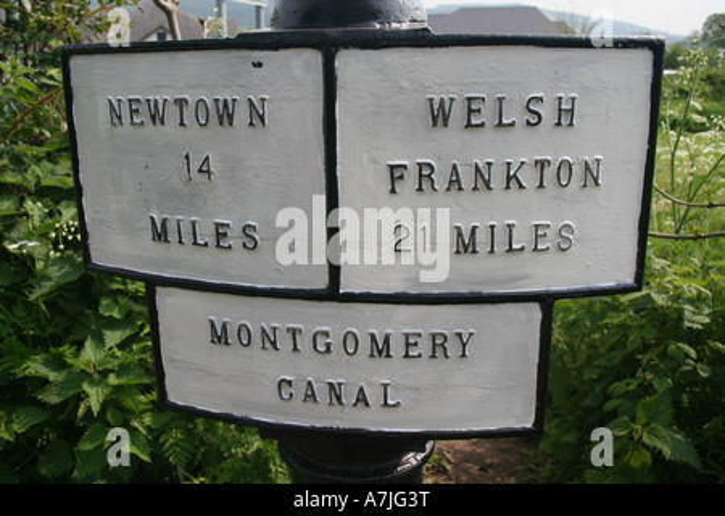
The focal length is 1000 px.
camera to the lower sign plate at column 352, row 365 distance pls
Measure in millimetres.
1064 millimetres
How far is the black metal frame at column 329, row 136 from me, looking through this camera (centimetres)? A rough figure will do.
98 centimetres
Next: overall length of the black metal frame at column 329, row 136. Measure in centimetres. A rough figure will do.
56 centimetres
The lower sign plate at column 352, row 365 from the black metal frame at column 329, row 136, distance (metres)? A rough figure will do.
0.25 metres
